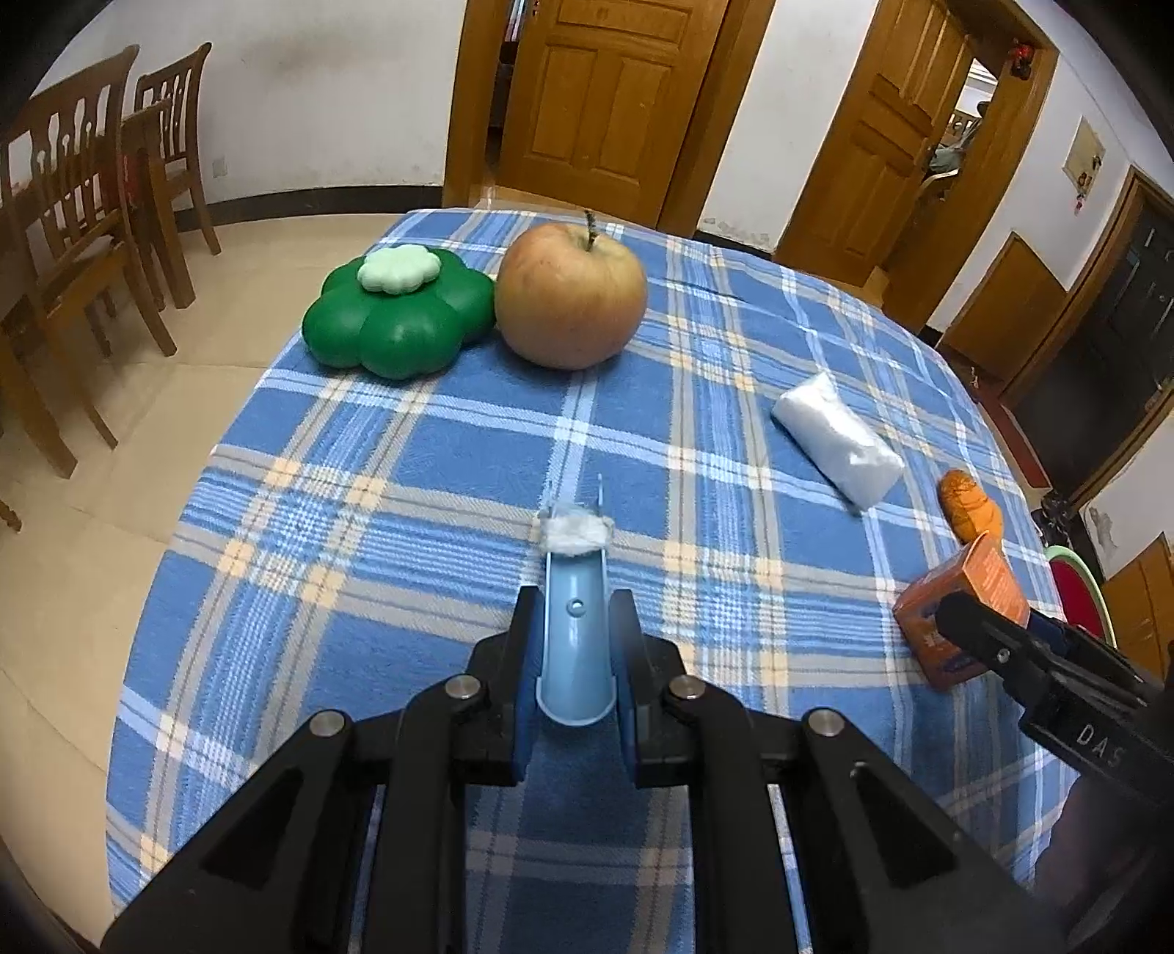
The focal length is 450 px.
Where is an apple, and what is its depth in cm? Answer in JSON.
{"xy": [572, 293], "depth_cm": 16.4}
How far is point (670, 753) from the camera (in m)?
0.064
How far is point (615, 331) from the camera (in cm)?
18.0
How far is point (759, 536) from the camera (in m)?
0.170
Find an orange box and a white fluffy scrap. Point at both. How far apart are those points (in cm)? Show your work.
Orange box: at (919, 607), depth ≈ 14.6 cm
White fluffy scrap: at (577, 531), depth ≈ 12.9 cm
Difference across the image ≈ 14.8 cm
Depth difference = 14.6 - 12.9 = 1.7 cm
Distance = sqrt(difference across the image^2 + depth difference^2) = sqrt(14.8^2 + 1.7^2) = 14.9 cm
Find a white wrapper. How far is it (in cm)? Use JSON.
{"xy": [833, 435], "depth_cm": 18.9}
